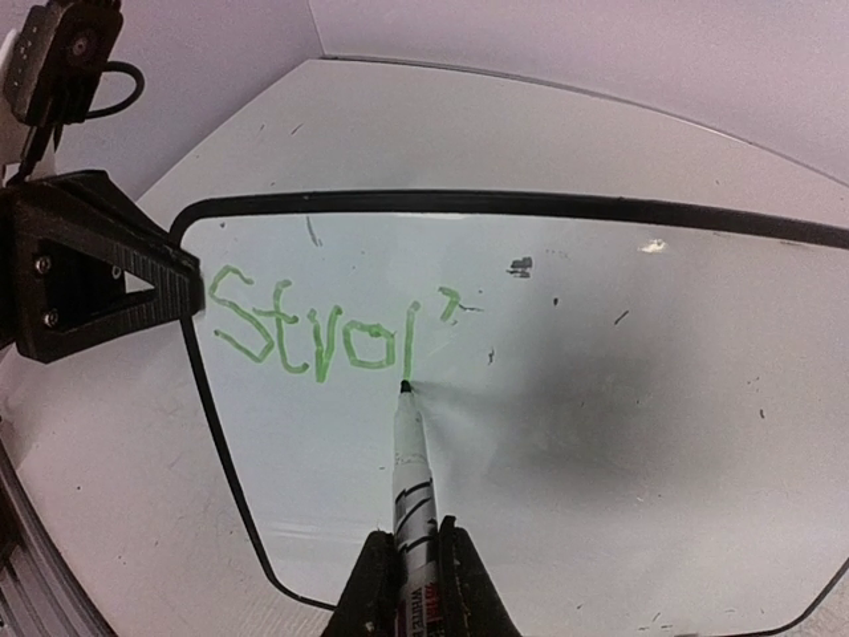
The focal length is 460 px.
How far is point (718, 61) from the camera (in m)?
0.383
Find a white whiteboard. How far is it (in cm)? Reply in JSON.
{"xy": [629, 385], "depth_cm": 12.5}
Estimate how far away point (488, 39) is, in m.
0.537
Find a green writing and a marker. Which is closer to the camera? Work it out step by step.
Green writing: at (376, 331), depth ≈ 13.5 cm
Marker: at (419, 613), depth ≈ 6.9 cm
Depths: 6.9 < 13.5
Closer: marker
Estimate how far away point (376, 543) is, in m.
0.084
